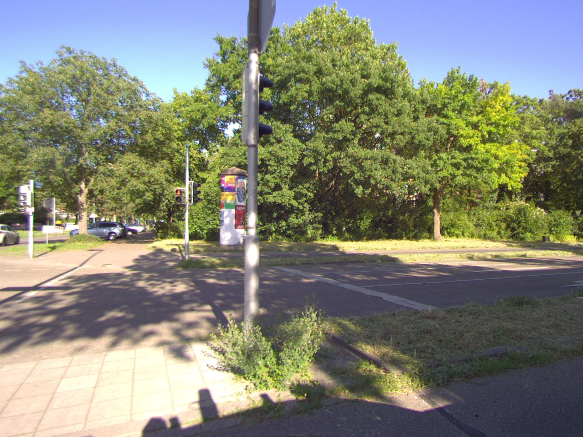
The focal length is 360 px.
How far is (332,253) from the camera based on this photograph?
17691 mm

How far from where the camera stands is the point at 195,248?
714 inches

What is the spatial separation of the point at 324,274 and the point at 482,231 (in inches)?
1199

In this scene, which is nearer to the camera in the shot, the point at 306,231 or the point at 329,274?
the point at 329,274

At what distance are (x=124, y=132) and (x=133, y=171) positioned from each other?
4994mm

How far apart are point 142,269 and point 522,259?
52.7ft

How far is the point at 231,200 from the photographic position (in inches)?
748

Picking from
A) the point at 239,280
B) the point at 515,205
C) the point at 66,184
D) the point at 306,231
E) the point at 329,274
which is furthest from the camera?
the point at 515,205

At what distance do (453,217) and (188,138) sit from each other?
24.7 metres

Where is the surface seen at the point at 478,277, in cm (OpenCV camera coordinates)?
(538, 164, 1021)

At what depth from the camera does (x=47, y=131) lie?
1905cm

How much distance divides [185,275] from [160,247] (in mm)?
8899

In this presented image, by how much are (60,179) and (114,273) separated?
1184 cm

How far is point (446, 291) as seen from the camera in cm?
809

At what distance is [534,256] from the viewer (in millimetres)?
17674

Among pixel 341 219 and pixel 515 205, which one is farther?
pixel 515 205

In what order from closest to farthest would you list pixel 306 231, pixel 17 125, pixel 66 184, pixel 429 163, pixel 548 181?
pixel 17 125
pixel 66 184
pixel 429 163
pixel 306 231
pixel 548 181

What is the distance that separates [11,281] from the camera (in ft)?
29.5

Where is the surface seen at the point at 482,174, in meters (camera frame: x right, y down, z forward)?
(12.71, -2.79, 23.71)

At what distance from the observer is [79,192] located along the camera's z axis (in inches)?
894

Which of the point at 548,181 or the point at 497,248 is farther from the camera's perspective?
the point at 548,181

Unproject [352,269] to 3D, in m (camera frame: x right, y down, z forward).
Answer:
(2.10, 1.68, 12.25)

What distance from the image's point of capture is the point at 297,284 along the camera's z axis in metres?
9.08
